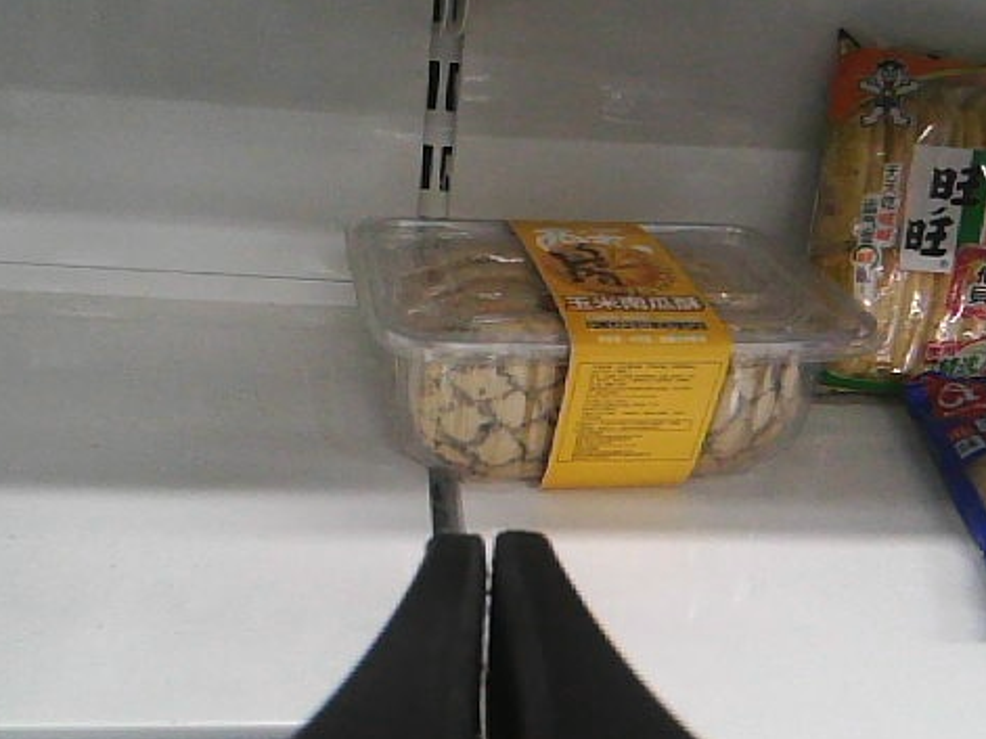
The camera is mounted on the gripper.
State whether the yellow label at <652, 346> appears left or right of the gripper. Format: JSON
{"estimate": "right"}
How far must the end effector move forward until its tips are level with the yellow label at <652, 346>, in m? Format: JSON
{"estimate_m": 0.324}
